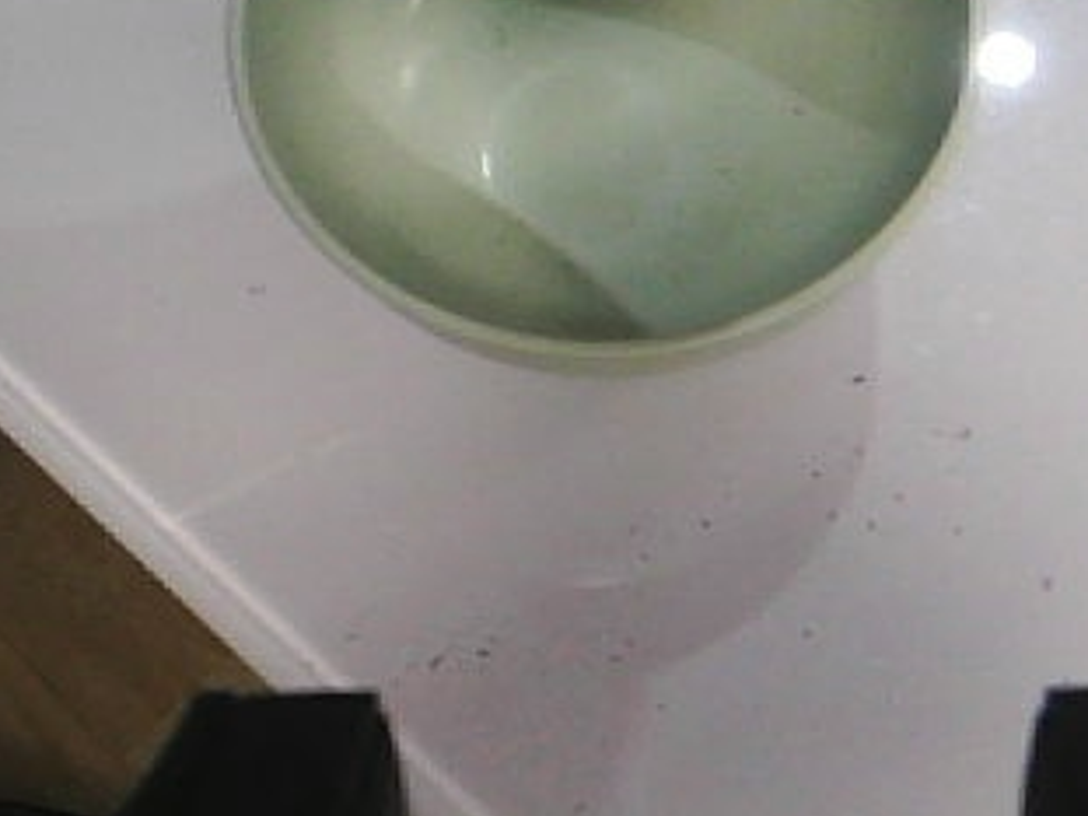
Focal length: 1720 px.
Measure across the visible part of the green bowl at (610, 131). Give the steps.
True span ≈ 12.5 cm
Edge pixels: (267, 176), (969, 10)
Span in pixels = √((969 - 267)² + (176 - 10)²) = 721 px
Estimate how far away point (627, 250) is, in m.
0.345
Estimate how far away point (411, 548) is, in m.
0.335
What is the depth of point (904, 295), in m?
0.354
